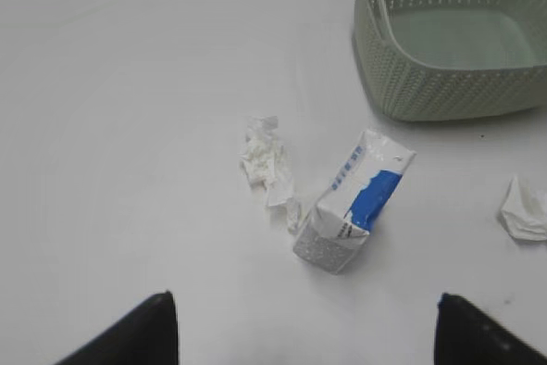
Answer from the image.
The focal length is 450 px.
Q: distance from camera to the tissue located at (535, 215)?
A: approx. 0.371 metres
Q: Would you say the tissue located at (535, 215) is left or right of the gripper?
A: right
